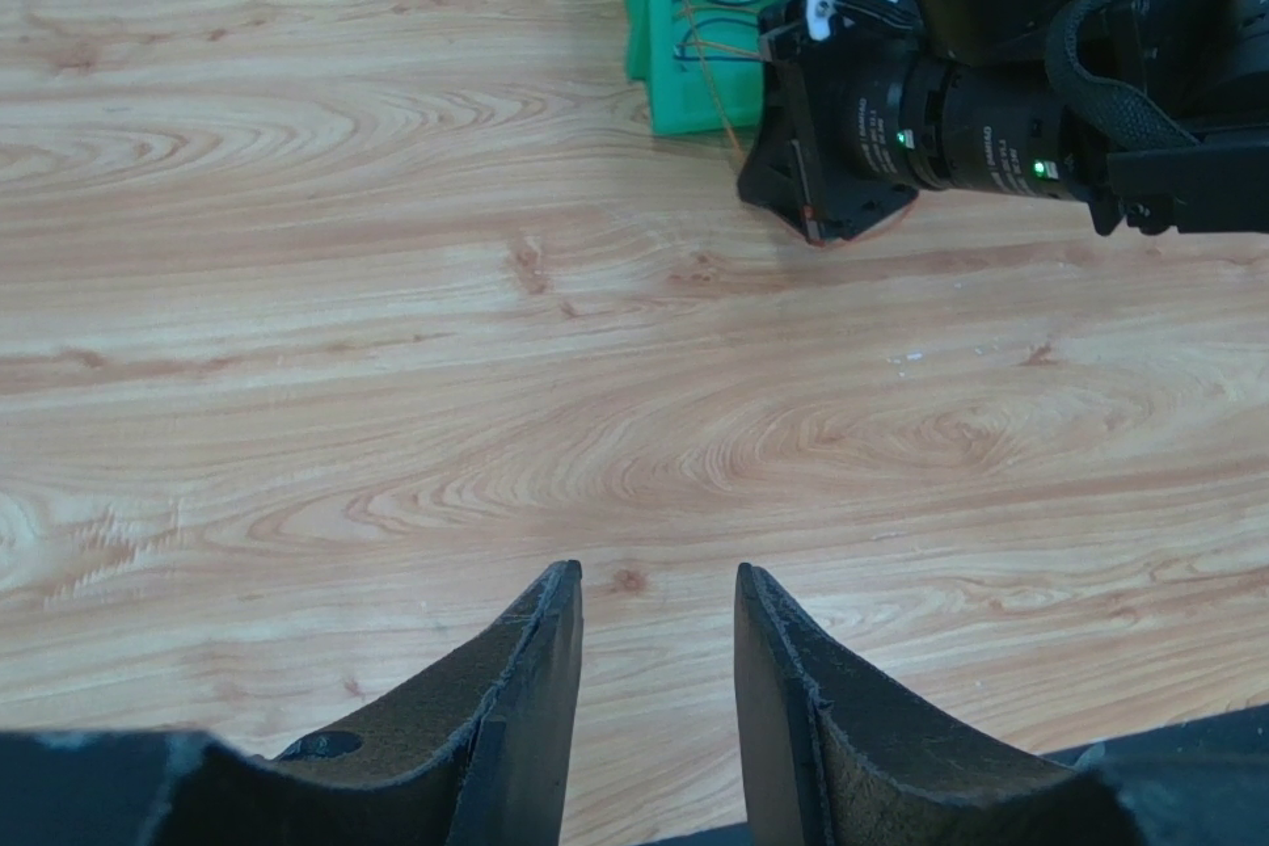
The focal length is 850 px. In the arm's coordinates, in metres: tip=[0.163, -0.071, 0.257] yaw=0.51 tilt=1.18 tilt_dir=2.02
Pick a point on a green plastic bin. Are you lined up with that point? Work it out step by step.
Green plastic bin: pixel (665, 63)
Going straight down, the gripper lands at: (582, 683)
Offset right in the picture ≈ 0.029 m
Offset up in the picture ≈ 0.297 m
Picture right, in the arm's axes = (cos(yaw), sin(yaw)) = (cos(0.51), sin(0.51)) = (0.873, 0.488)
Picture up, in the arm's axes = (-sin(yaw), cos(yaw)) = (-0.488, 0.873)
Move = offset right × picture right + offset up × picture up = 0.029 × (0.873, 0.488) + 0.297 × (-0.488, 0.873) = (-0.120, 0.273) m
New position = tip + move = (0.163, -0.071) + (-0.120, 0.273) = (0.043, 0.202) m
Length of the move = √((-0.120)² + 0.273²) = 0.298 m
Lined up (within 0.02 m)? 0.298 ≥ 0.02, so no
